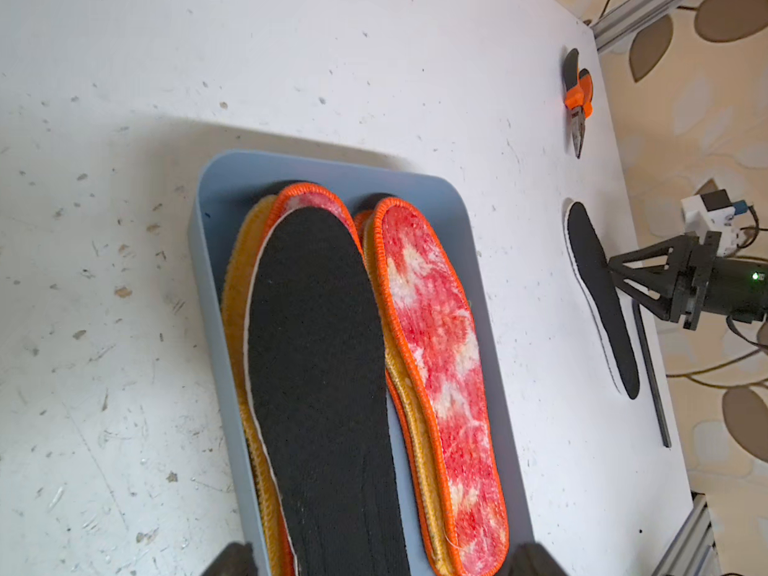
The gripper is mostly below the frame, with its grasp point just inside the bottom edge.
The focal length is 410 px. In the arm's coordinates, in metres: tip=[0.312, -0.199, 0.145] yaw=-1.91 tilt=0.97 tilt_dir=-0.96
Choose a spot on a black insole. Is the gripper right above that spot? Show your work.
Black insole: at (315, 331)
Where the gripper would land: (201, 505)
Error right in the image ≈ 0.031 m
Error up in the image ≈ 0.075 m
Image right, in the arm's axes = (cos(yaw), sin(yaw)) = (cos(-1.91), sin(-1.91)) = (-0.333, -0.943)
Image up, in the arm's axes = (-sin(yaw), cos(yaw)) = (0.943, -0.333)
Move = error right · image right + error up · image up = 0.031 · (-0.333, -0.943) + 0.075 · (0.943, -0.333) = (0.060, -0.054) m
Target = tip + move = (0.312, -0.199) + (0.060, -0.054) = (0.372, -0.253) m
Length of the move = √(0.060² + (-0.054)²) = 0.081 m
Lined up (within 0.02 m)? 0.081 ≥ 0.02, so no
